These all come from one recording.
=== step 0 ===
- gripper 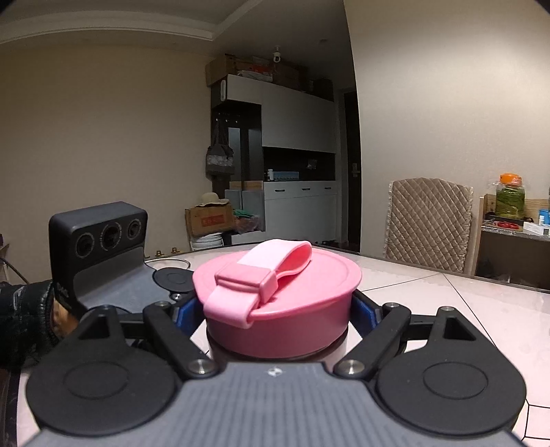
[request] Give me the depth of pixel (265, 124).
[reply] approx. 2.35 metres
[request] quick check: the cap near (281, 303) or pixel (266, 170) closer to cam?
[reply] the cap near (281, 303)
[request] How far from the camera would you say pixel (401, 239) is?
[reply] approx. 1.10 metres
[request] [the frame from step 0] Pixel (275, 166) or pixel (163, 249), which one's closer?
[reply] pixel (163, 249)
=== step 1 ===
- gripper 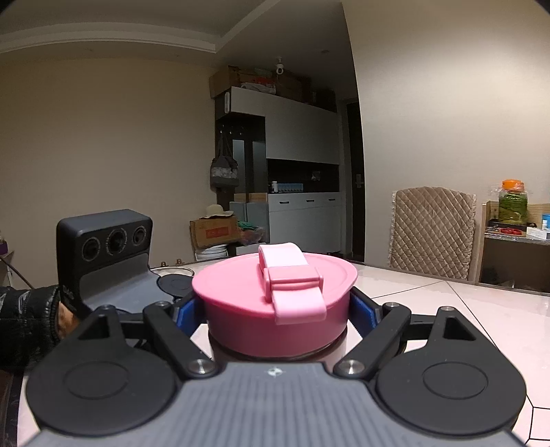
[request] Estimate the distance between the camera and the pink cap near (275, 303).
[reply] approx. 0.09 metres
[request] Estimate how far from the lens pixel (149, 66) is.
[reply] approx. 1.87 metres
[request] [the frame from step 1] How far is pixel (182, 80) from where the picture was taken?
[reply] approx. 2.10 metres
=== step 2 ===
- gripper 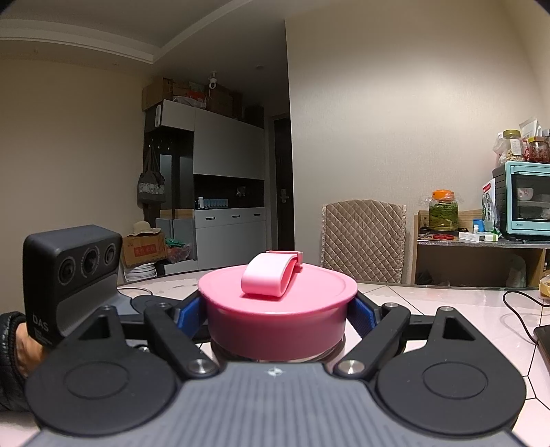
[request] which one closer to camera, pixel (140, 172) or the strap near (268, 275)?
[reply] the strap near (268, 275)
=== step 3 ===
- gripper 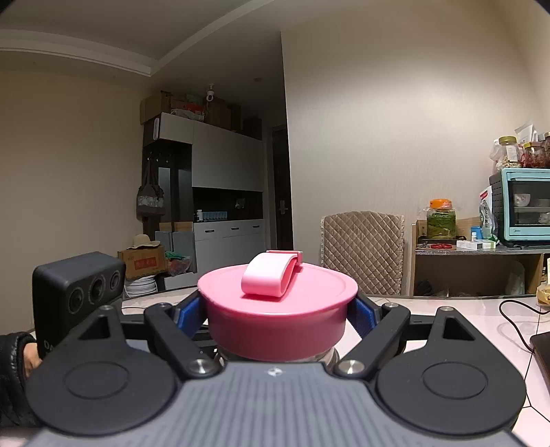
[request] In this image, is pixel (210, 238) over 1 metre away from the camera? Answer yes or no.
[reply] yes
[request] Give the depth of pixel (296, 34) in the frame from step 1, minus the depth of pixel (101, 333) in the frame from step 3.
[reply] 1.64 metres
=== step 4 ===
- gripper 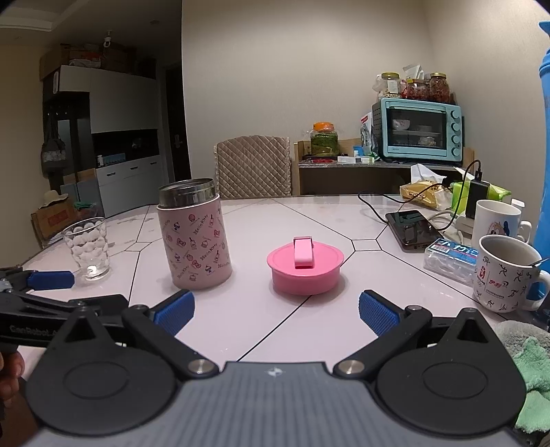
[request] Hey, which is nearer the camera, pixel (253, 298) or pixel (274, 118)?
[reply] pixel (253, 298)
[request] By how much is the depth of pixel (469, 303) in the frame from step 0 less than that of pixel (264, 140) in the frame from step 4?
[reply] 0.99 metres
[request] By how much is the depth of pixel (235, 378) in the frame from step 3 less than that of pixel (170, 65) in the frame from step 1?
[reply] 1.94 metres
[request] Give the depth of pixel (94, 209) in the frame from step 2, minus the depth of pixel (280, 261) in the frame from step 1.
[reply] 1.70 metres
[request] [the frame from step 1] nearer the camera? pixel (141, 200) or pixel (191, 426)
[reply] pixel (191, 426)
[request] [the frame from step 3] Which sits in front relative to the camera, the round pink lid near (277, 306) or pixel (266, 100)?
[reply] the round pink lid near (277, 306)
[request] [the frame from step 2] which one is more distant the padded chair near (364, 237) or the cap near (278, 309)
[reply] the padded chair
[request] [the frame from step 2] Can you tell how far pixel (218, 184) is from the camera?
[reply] approx. 2.84 metres
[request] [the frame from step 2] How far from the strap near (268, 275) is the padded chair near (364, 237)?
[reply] approx. 1.13 metres
